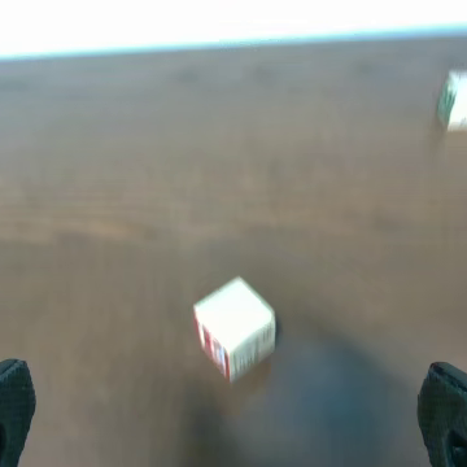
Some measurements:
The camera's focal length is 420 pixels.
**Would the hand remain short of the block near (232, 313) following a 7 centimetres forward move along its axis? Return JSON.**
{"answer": true}

